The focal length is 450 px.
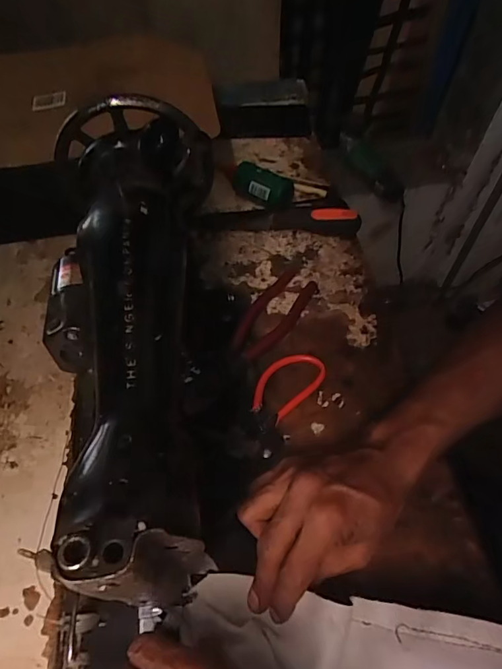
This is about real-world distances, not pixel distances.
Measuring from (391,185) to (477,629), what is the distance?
1.11 metres

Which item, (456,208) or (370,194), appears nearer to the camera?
(370,194)

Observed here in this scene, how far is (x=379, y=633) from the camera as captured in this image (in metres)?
0.29

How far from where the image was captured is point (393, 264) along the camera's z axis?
1356 mm

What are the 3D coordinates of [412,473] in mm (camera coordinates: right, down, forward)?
(123, 106, 338)

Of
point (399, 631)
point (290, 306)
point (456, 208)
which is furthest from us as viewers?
point (456, 208)

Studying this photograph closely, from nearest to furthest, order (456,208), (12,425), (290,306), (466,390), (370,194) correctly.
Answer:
(466,390), (12,425), (290,306), (370,194), (456,208)

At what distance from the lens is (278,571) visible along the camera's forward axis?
0.31 m

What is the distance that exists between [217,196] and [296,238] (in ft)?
0.39

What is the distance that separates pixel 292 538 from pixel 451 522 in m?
0.15

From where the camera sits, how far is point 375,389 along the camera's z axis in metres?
0.43

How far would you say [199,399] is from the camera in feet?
1.38

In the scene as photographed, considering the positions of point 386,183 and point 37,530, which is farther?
point 386,183

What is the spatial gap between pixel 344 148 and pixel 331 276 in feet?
2.55

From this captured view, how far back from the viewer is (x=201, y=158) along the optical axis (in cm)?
37.1

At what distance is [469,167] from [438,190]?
0.09 meters

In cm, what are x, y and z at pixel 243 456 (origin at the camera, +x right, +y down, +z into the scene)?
(-0.7, 10.9, 39.8)

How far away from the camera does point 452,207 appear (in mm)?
1293

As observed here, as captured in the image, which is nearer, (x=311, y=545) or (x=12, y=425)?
(x=311, y=545)

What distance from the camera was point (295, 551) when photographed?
0.30 meters

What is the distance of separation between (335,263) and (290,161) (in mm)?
208

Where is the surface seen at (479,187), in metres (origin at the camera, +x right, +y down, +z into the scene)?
(0.643, -0.415, 1.251)

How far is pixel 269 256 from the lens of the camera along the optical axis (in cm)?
53.4
